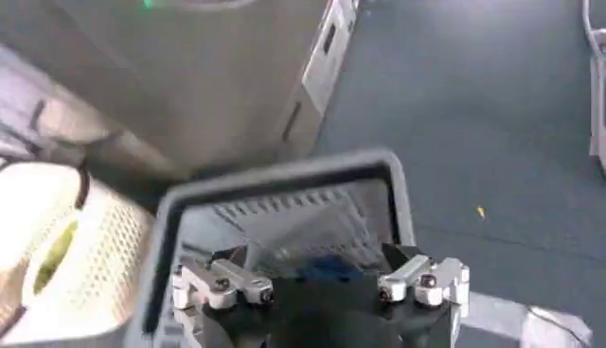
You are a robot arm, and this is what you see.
* **the spot at (554, 316) depth value (centimetres):** 35.0
* **basket pixel:** (285, 217)
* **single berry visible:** no
* **the spot at (159, 323) distance from lens (centimetres):** 32.3
